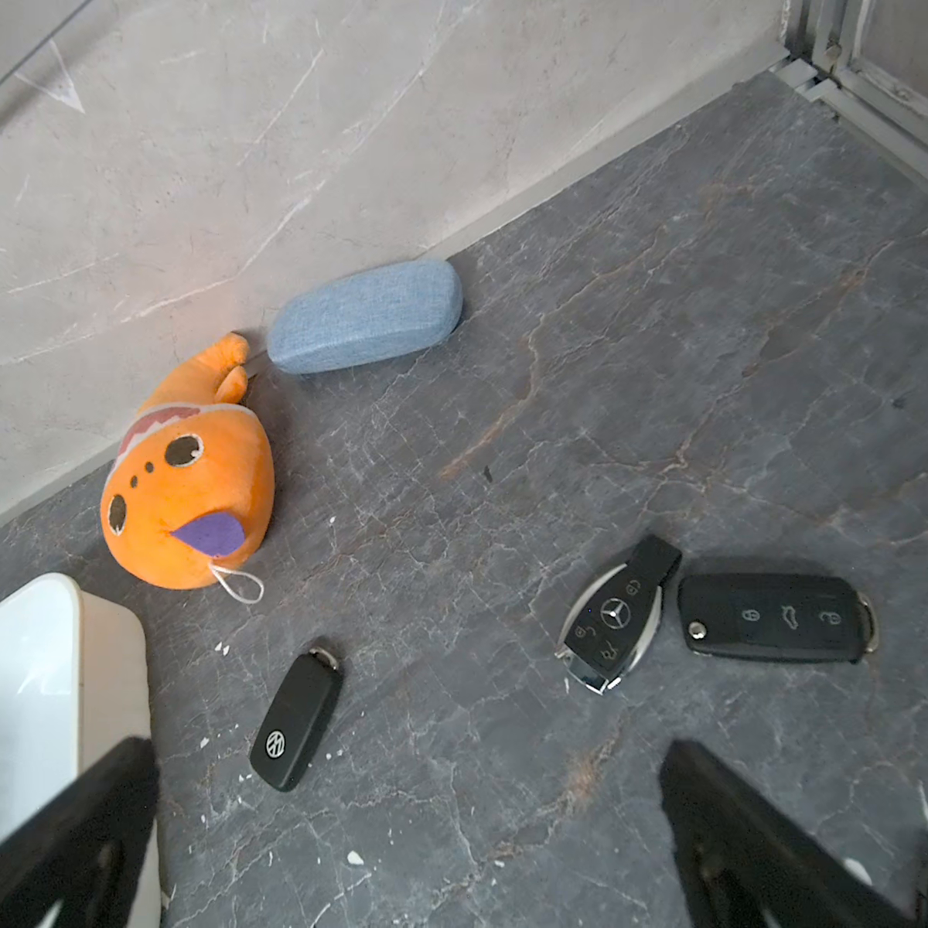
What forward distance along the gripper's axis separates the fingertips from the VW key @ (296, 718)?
0.134 metres.
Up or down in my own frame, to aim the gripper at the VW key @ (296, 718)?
Down.
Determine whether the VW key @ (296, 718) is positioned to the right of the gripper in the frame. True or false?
False.
